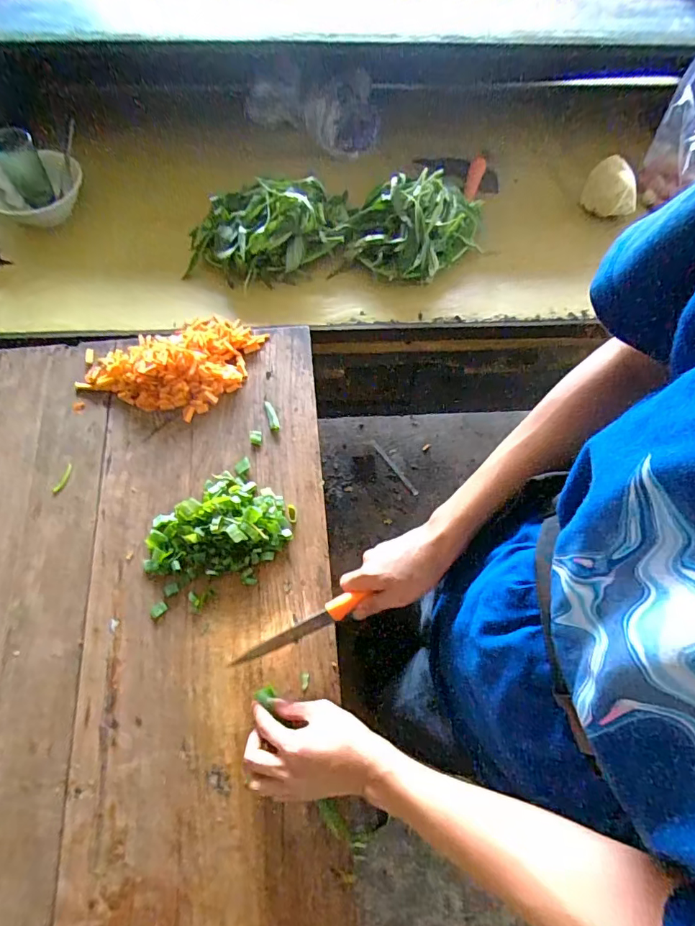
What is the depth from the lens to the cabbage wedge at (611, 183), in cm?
79.1
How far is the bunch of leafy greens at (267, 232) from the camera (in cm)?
73.5
